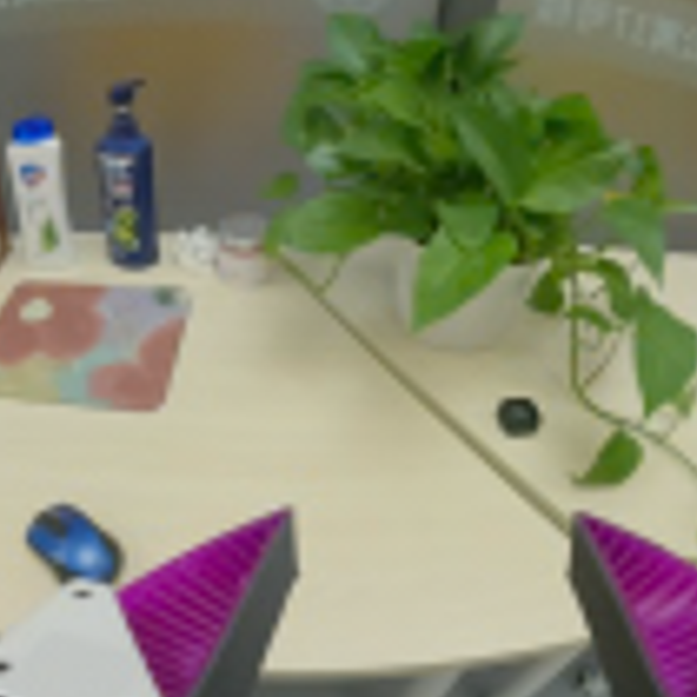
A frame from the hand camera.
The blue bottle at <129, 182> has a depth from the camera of 25.6 inches.
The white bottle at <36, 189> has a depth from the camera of 25.3 inches.
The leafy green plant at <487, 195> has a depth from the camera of 19.9 inches.
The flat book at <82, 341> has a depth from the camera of 24.0 inches.
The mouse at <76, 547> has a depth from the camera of 15.2 inches.
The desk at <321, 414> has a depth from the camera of 22.3 inches.
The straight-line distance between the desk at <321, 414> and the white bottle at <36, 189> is 18.2 inches.
